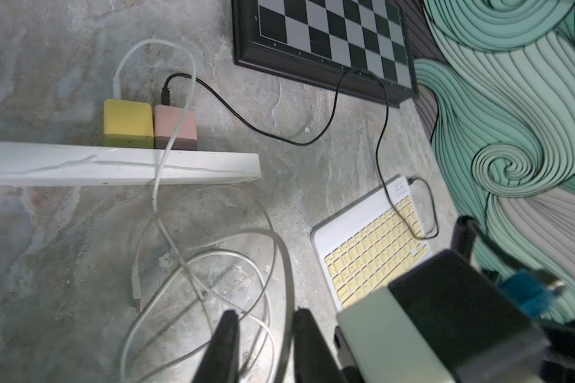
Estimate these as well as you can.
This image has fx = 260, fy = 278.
Question: Which of the gripper's sides, right or left, faces away from the long white power strip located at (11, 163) from the wrist camera's view?
Answer: right

Question: Would it be wrong to say the long white power strip is in the right half of the picture?
Answer: yes

Question: Which sideways error, right or left from the camera's view, does the gripper have when the yellow charger block located at (127, 116) is the reference?
Answer: right

Question: After mirroring the image top-to-bottom, is the pink charger block located at (166, 116) on the right or left side?
Answer: left

